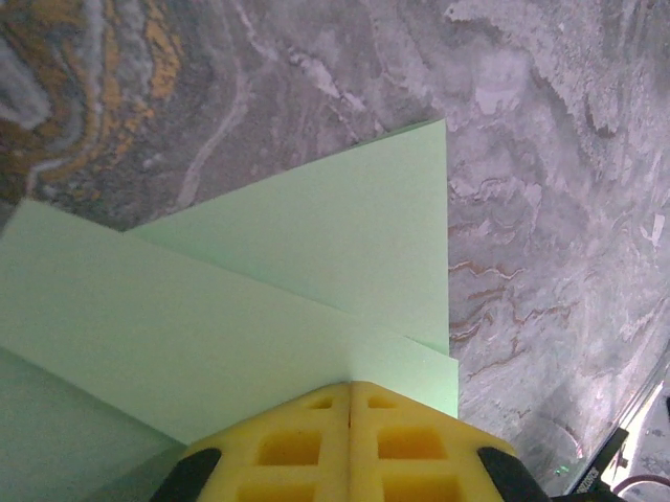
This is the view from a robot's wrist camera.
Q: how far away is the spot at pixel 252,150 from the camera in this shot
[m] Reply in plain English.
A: Looking through the camera, the spot at pixel 252,150 is about 0.061m away.
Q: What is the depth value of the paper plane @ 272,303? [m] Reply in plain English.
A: The distance from the camera to the paper plane @ 272,303 is 0.070m.
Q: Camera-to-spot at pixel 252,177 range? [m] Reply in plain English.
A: The depth of the spot at pixel 252,177 is 0.063m.
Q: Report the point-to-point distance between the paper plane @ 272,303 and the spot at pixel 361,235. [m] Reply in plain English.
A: The spot at pixel 361,235 lies at a distance from the paper plane @ 272,303 of about 0.022m.
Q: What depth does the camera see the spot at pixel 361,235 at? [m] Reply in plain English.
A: Along the camera's viewing axis, the spot at pixel 361,235 is 0.080m out.
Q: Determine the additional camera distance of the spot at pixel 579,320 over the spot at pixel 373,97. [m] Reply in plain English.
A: Along the optical axis, the spot at pixel 579,320 is offset behind the spot at pixel 373,97 by 0.129m.
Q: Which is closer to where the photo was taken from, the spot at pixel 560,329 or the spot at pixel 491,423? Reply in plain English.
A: The nearer to the camera, of the spot at pixel 560,329 and the spot at pixel 491,423, is the spot at pixel 491,423.
